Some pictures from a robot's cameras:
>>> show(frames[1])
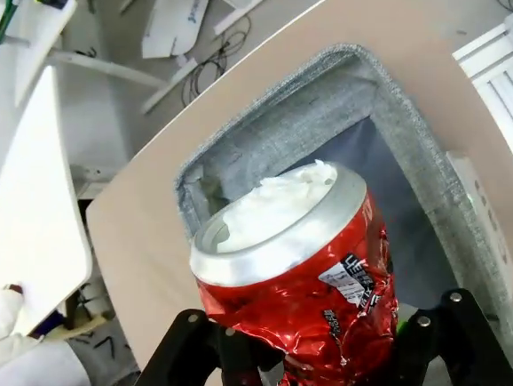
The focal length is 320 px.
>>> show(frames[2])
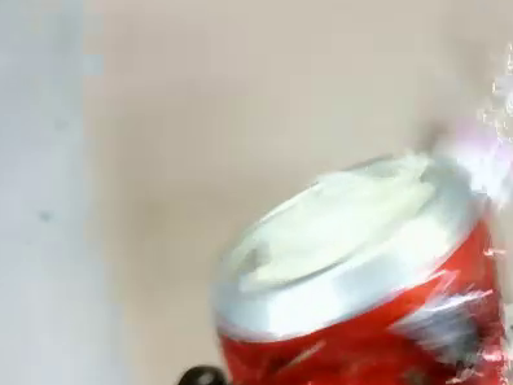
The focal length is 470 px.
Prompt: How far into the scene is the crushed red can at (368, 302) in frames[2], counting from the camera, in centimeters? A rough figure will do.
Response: about 8 cm

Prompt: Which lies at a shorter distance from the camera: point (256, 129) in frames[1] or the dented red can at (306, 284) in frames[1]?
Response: the dented red can at (306, 284) in frames[1]

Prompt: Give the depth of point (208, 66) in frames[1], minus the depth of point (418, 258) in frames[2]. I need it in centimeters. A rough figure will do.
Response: 143 cm

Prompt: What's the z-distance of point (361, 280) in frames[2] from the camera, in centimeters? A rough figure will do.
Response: about 8 cm

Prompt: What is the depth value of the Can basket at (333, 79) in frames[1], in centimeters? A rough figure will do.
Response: about 26 cm

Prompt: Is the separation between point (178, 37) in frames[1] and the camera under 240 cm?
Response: yep

